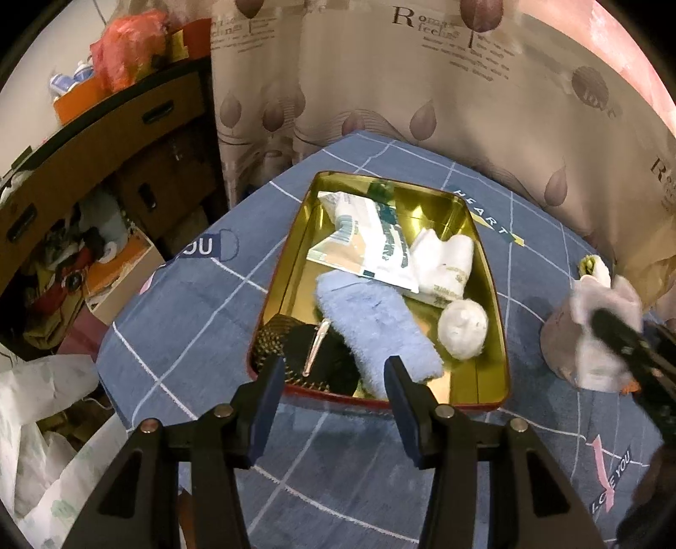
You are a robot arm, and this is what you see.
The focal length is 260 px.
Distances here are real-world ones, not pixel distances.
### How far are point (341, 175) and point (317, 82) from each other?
0.302 m

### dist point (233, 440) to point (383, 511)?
0.138 m

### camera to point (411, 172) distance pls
0.379 m

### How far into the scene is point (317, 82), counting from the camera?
0.386 m

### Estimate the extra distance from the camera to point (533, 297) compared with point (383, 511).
0.118 m

